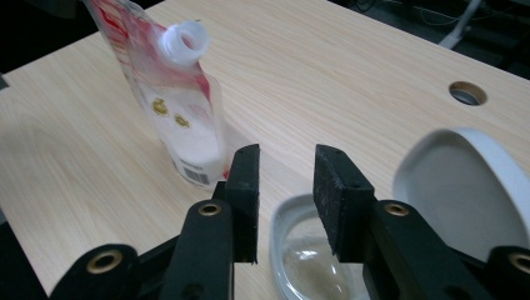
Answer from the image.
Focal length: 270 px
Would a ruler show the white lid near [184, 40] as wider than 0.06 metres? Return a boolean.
false
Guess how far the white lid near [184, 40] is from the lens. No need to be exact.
It's 14 centimetres away.
